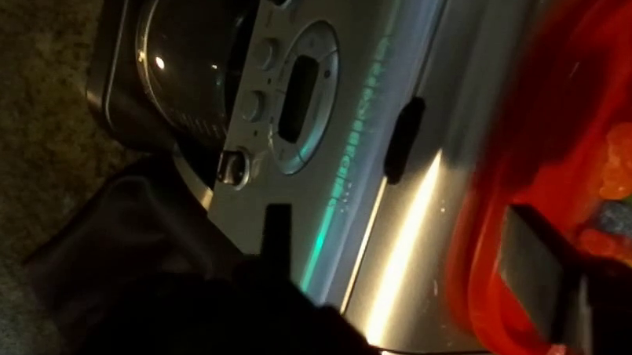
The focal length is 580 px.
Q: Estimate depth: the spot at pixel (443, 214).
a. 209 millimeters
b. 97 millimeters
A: a
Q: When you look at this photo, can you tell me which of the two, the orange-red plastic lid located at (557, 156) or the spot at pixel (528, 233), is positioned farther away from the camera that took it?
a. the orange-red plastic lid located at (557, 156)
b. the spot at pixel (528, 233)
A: a
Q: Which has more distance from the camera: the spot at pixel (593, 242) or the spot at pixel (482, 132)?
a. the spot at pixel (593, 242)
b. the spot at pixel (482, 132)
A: a
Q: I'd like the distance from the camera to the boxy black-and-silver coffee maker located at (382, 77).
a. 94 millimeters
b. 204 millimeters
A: b
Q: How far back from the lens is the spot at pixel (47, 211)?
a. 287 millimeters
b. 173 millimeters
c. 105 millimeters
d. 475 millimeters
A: d
